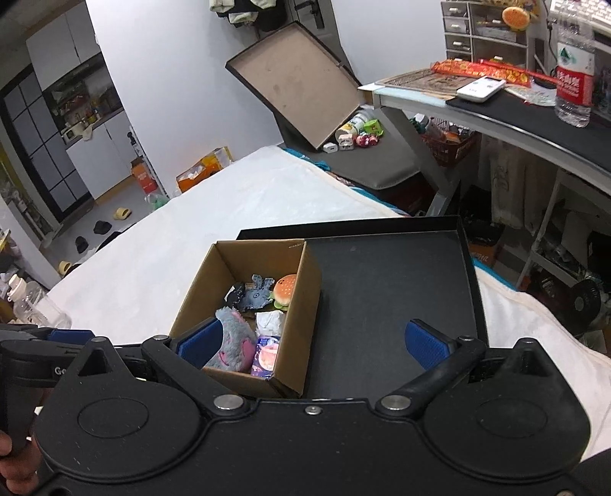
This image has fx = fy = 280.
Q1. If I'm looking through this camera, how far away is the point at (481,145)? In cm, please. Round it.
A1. 72 centimeters.

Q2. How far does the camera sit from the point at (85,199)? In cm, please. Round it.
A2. 243 centimeters.

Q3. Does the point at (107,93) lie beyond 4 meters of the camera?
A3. No.

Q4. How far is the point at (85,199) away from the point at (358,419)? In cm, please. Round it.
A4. 356 centimeters.

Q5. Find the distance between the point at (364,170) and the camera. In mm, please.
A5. 698 millimeters.

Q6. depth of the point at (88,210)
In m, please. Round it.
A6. 2.24 meters.

